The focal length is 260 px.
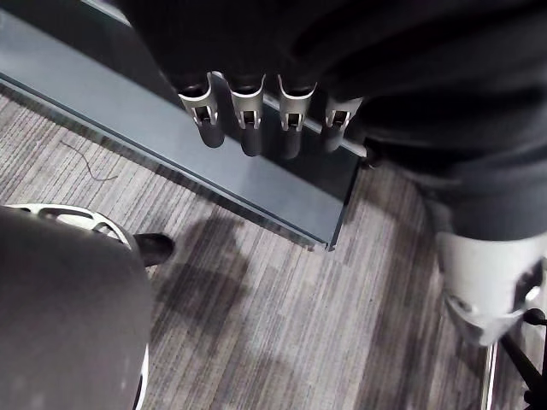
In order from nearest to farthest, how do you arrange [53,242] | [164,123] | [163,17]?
[163,17] < [53,242] < [164,123]

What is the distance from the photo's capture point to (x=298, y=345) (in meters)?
0.60

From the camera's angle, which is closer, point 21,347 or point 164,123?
point 21,347

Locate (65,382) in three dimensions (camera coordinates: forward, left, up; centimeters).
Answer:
(12.0, 10.1, -7.9)

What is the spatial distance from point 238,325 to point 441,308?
23.73 inches

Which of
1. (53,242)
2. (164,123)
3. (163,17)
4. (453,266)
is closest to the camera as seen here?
(163,17)

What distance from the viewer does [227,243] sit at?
58.6cm

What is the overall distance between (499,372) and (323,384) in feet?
2.06

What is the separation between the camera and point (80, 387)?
0.13m

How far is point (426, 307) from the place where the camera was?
2.463 feet

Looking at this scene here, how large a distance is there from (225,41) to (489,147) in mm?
71

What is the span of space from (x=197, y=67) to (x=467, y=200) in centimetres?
9.0

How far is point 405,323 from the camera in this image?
713mm

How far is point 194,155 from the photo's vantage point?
1.469 ft

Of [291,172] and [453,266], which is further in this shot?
[291,172]

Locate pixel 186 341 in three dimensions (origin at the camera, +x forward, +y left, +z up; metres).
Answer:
(0.530, 0.193, -0.263)

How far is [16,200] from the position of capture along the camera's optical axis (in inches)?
18.53

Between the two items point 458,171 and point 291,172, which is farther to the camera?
point 291,172

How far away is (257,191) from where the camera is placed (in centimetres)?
47.7

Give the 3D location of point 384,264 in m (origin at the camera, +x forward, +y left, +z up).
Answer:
(0.720, -0.286, -0.144)

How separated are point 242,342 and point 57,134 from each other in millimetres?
562

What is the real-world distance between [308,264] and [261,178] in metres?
0.27

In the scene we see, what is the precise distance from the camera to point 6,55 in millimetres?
377
